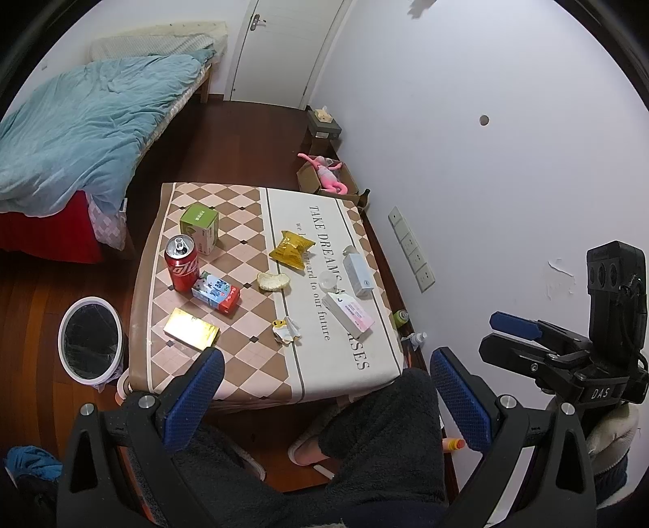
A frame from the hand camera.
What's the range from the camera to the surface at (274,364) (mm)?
437 mm
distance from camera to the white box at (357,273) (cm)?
58.7 cm
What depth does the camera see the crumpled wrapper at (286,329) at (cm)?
47.7 cm
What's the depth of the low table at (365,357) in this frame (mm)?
509 mm
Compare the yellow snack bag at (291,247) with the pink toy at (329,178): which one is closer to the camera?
the yellow snack bag
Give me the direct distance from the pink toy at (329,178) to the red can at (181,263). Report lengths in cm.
109.9 cm
